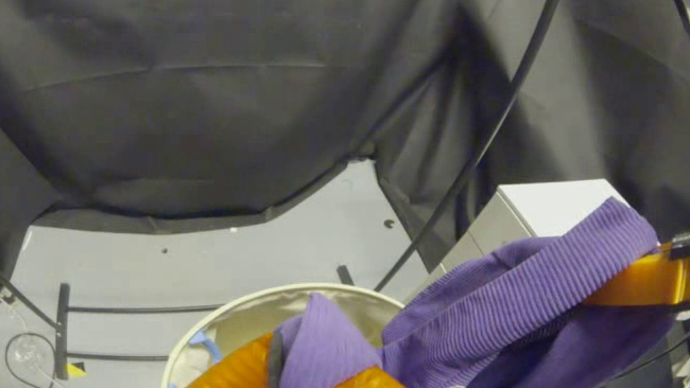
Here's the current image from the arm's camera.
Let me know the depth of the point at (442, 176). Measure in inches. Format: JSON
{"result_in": 51.0}
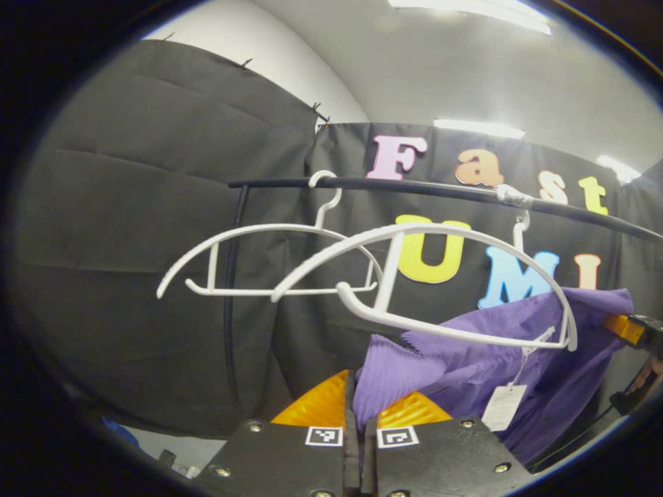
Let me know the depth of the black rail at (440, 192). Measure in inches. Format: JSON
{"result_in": 9.2}
